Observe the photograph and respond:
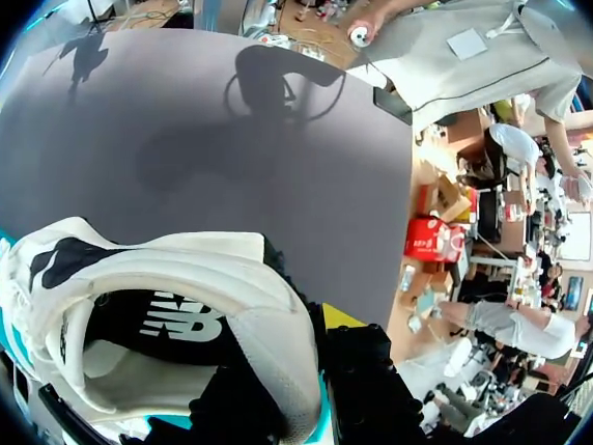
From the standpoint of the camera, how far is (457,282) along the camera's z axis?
54.11 inches

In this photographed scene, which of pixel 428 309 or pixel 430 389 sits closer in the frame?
pixel 428 309

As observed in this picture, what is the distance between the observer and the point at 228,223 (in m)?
0.407

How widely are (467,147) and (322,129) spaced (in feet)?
7.132

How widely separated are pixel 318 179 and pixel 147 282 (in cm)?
42.7

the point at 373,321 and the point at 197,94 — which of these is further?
the point at 373,321

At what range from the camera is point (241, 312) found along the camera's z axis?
7.5 cm

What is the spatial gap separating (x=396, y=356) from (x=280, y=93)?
80.48 inches

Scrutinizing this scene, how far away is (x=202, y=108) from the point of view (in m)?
0.386

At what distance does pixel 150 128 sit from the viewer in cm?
35.0

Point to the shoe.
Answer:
(185, 309)

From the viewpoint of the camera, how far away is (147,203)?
0.353 metres

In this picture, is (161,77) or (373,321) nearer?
(161,77)

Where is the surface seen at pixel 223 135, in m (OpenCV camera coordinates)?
(-0.149, -0.175, 0.403)

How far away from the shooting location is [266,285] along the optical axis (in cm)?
8.8

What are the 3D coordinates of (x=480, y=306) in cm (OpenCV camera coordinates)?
(148.2, 69.3, 121.4)

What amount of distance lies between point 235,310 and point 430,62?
0.716 meters

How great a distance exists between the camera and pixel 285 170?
44.5 centimetres
